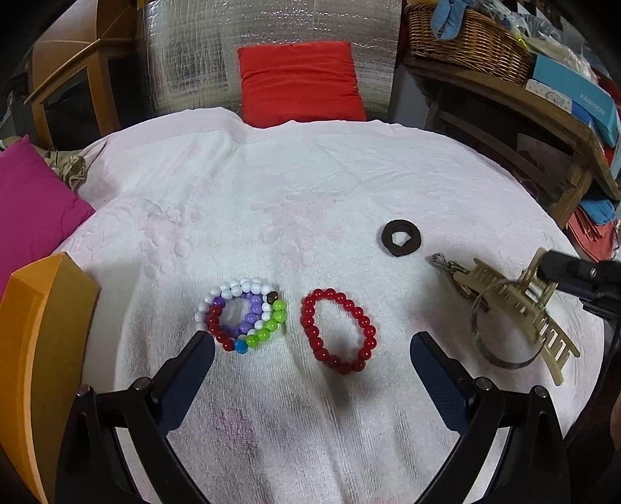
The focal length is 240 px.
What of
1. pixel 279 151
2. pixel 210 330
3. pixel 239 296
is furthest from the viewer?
pixel 279 151

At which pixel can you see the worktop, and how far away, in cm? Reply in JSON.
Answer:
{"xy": [310, 185], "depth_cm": 29.7}

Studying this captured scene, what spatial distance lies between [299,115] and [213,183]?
1.480 feet

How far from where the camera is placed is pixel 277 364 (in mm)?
157

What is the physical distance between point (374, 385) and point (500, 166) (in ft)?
2.213

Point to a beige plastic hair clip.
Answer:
(524,310)

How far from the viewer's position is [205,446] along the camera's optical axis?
0.114 m

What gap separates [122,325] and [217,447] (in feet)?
0.450

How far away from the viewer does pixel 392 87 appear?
0.779 m

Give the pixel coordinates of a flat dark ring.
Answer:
(398, 238)

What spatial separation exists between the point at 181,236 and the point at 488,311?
0.329m

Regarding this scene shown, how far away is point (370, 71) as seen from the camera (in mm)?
692

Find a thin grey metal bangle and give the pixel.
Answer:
[501,349]

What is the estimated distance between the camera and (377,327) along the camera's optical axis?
173mm

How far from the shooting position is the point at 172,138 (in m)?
0.394

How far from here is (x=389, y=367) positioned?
0.152 metres

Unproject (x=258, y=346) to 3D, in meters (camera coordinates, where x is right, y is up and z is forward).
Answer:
(-0.038, -0.058, 0.165)

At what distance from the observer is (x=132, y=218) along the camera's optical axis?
0.264m

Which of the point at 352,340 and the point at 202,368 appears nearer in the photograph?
the point at 202,368

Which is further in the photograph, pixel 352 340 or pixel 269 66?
pixel 269 66

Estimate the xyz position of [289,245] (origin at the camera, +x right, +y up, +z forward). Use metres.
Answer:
(-0.020, 0.019, 0.227)
